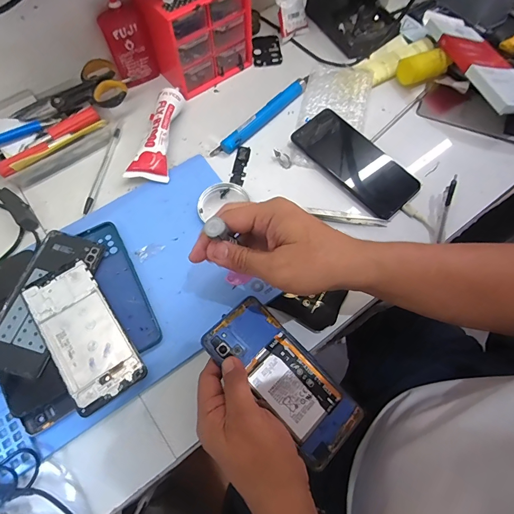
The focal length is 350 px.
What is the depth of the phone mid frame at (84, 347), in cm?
36.6
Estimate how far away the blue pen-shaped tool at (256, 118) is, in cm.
49.5
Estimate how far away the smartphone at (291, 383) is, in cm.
33.6
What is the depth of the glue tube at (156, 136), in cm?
46.7
